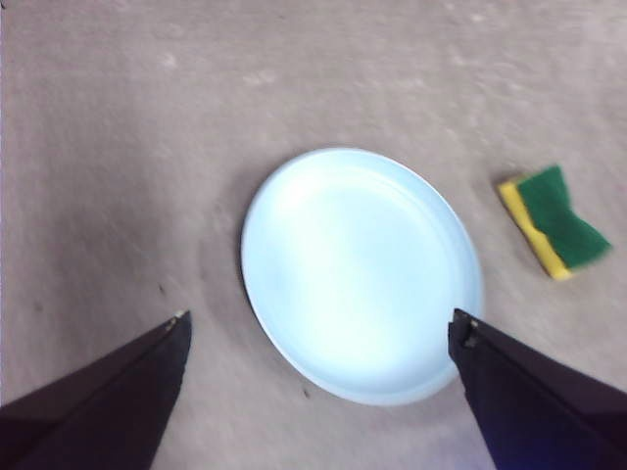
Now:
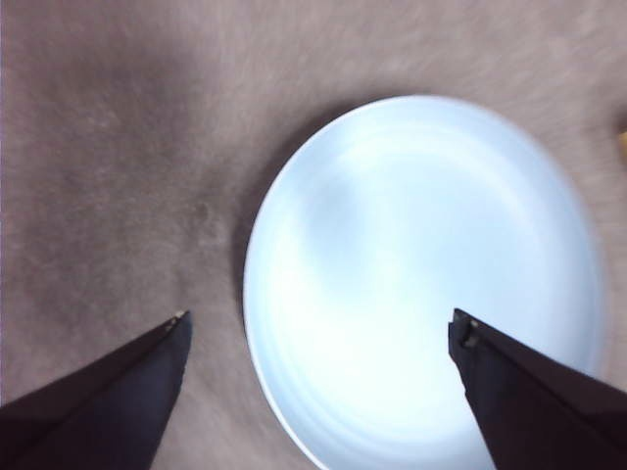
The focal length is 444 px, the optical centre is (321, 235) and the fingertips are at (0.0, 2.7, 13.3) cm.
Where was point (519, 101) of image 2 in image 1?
[427, 164]
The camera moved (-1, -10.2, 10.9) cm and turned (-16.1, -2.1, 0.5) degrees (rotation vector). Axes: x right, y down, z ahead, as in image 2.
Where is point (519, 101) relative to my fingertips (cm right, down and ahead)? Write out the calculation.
Match in image 1: (427, 164)
Lens distortion: small
Corrected for the turn = (427, 164) rotated by (16.1, 2.1, -0.5) degrees = (454, 24)
Disparity in y = 24 − 101 = -77 px
Pixels from centre = 24 − 235 = -211 px
Depth = (focal length × move down − pixels from centre × move ahead) / disparity = (444 × (-10.2) − (-211) × 10.9) / (-77) = (-4528.8 − (-2299.9)) / (-77) = -2228.9 / (-77) = 28.9 cm
Right of the camera = (x − centre x) × depth / focal length = (519 − 321) × 28.9 / 444 = 12.9 cm
Down from the camera = (y − centre y) × depth / focal length = (101 − 235) × 28.9 / 444 = -8.7 cm
From the fingertips = (right, down, depth) − fingertips = (12.9, -8.7, 28.9) − (0.0, 2.7, 13.3) = (12.9, -11.4, 15.6) cm
Is that point where the fingertips would close? no
